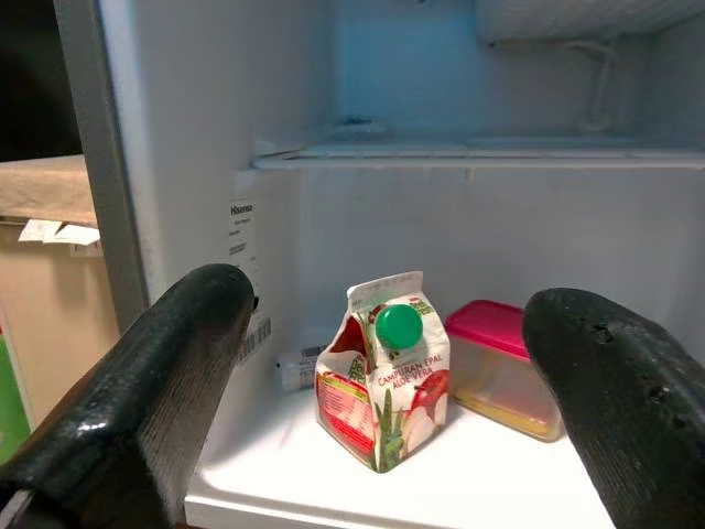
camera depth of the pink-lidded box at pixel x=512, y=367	0.298 meters
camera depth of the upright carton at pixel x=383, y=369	0.277 meters
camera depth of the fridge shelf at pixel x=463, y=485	0.270 meters
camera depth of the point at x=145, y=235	0.232 meters
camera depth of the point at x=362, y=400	0.285 meters
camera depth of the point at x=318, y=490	0.272 meters
